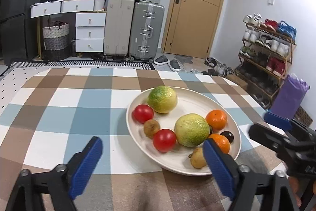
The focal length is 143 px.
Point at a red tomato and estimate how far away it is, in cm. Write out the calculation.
Location: (164, 140)
Edges: (154, 147), (174, 133)
Size in the image = sqrt((174 - 154)^2 + (147 - 133)^2) = 24 px
Physical size: about 3.2 cm
Distance = focal length * physical size / size in the image = 143 * 3.2 / 24 = 19.1 cm
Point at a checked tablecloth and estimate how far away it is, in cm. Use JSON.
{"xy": [68, 104], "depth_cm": 23.7}
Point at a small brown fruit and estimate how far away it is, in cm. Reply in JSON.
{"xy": [197, 158], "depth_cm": 16.5}
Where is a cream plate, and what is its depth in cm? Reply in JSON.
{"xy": [193, 102], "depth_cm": 30.0}
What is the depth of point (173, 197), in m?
0.139
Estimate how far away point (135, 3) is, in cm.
134.5
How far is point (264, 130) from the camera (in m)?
0.116
